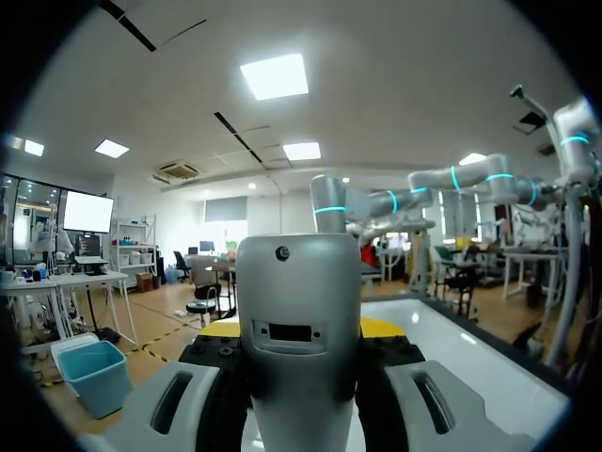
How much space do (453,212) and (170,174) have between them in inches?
262.55

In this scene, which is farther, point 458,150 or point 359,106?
point 458,150

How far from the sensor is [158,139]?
2203 mm

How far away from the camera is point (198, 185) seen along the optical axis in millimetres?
4247

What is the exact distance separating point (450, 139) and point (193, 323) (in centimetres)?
475.4

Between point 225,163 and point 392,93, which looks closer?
point 392,93

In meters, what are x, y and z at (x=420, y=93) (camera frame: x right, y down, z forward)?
(1.330, -1.612, 1.594)

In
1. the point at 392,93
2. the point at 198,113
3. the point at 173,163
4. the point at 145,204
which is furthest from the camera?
the point at 145,204

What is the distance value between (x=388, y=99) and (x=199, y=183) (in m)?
4.281

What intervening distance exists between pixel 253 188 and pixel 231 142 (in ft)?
6.902

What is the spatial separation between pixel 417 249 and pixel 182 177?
4.773 meters

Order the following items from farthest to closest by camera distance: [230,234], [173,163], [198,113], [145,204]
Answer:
[230,234]
[145,204]
[173,163]
[198,113]

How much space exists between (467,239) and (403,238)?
1626mm

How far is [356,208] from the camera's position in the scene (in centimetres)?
63.9

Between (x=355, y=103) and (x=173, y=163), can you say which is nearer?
(x=355, y=103)

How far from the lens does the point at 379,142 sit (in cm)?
293.4

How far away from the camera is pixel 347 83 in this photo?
5.414ft

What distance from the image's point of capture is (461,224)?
368.4 cm

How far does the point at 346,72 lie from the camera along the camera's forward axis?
1.472 meters

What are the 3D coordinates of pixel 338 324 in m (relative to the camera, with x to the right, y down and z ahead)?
(0.012, 0.033, 0.066)

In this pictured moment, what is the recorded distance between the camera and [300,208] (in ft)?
16.543

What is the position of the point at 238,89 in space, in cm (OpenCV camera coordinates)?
(-72.7, -154.5, 165.6)

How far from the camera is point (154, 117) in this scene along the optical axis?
167.9 centimetres
